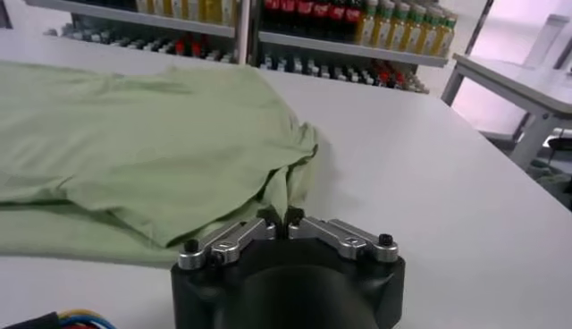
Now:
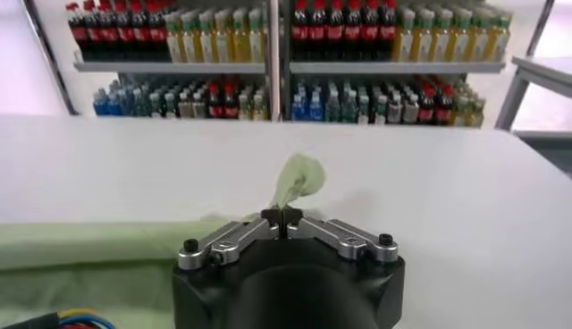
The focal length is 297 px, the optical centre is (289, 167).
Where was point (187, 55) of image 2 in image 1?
[154, 7]
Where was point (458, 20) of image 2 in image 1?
[413, 14]
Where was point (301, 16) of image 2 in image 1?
out of view
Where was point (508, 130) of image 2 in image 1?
hidden
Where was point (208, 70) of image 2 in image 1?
[176, 25]
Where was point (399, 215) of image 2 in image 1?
[346, 135]
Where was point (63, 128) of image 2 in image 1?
[30, 41]
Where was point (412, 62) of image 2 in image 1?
[371, 47]
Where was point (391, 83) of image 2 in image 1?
[350, 66]
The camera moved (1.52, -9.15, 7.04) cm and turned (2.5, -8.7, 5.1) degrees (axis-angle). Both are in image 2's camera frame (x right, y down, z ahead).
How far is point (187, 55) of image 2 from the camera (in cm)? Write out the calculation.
Match in image 1: (154, 7)
Lens distortion: small
Without the rotation = (154, 7) rotated by (-2.5, 8.7, -5.1) degrees = (196, 41)
Shift in y = 41 - 55 = -14 px
Pixels from centre = 41 - 167 = -126 px
Depth = (focal length × move down - pixels from centre × move ahead) / shift = (297 × (-9.15) - (-126) × 7.04) / (-14) = (-2717.55 - (-887.04)) / (-14) = -1830.51 / (-14) = 130.8 cm
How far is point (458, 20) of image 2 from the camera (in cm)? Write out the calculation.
Match in image 1: (413, 14)
Lens distortion: small
Without the rotation = (413, 14) rotated by (-2.5, 8.7, -5.1) degrees = (451, 6)
Shift in y = 6 - 20 = -14 px
Pixels from centre = 6 - 167 = -161 px
Depth = (focal length × move down - pixels from centre × move ahead) / shift = (297 × (-9.15) - (-161) × 7.04) / (-14) = (-2717.55 - (-1133.44)) / (-14) = -1584.11 / (-14) = 113.2 cm
